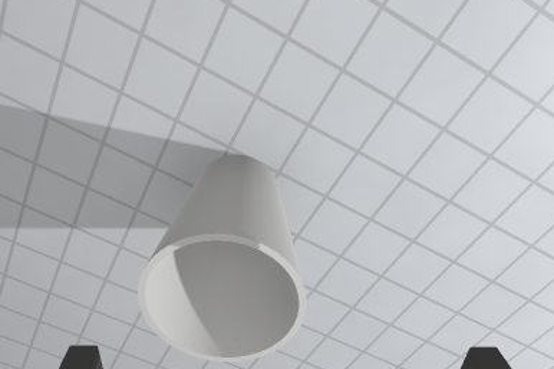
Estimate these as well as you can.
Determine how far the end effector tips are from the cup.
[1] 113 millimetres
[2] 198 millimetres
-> [1] 113 millimetres
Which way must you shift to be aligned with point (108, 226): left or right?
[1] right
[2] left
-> [2] left
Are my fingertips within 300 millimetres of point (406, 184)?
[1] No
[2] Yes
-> [2] Yes
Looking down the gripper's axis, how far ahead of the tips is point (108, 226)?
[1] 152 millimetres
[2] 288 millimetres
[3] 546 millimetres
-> [1] 152 millimetres
